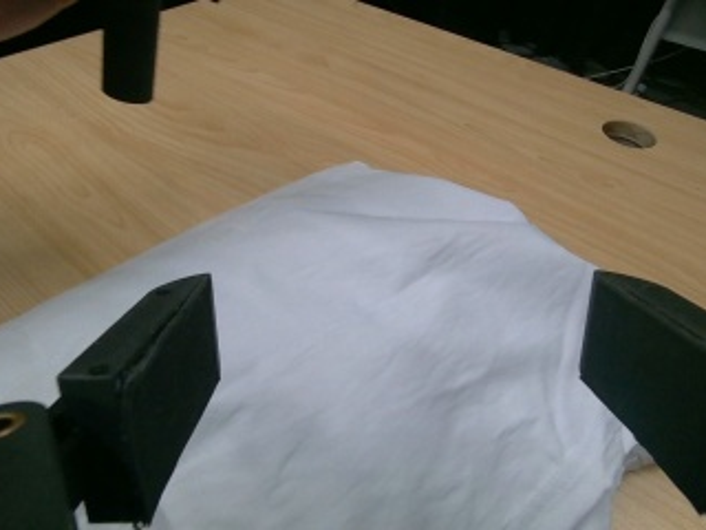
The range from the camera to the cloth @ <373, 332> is 21 cm.
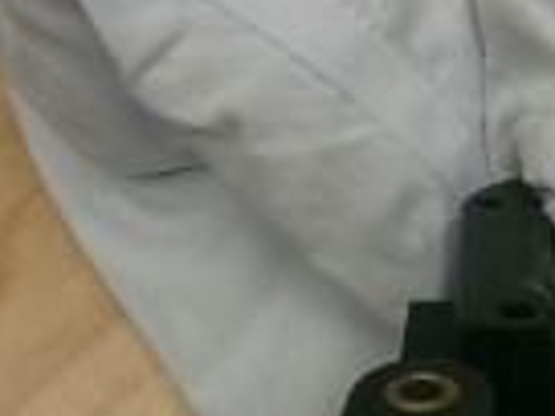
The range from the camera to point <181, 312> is 10 cm.
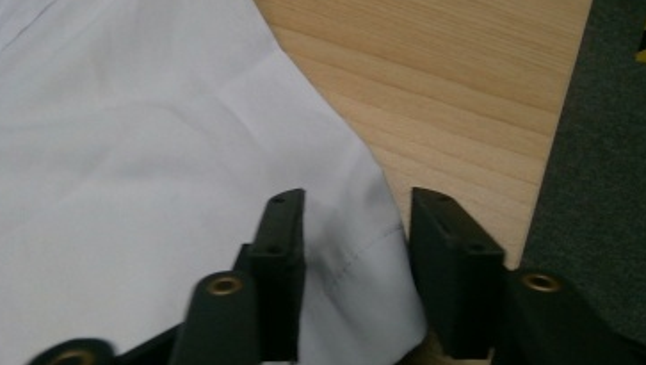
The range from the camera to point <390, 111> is 13 cm.
